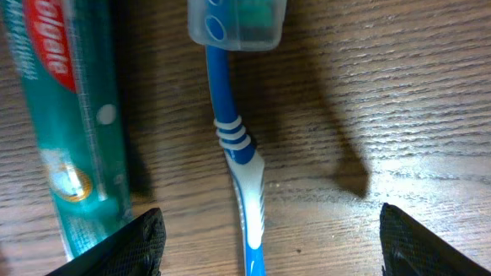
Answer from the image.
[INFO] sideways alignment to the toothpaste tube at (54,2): left 0.04m
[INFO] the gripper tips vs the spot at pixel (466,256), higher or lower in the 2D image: higher
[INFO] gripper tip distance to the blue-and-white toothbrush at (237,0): 0.07m
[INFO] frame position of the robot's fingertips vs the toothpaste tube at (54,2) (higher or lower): lower
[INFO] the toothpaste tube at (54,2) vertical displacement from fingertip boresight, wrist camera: up 0.07m
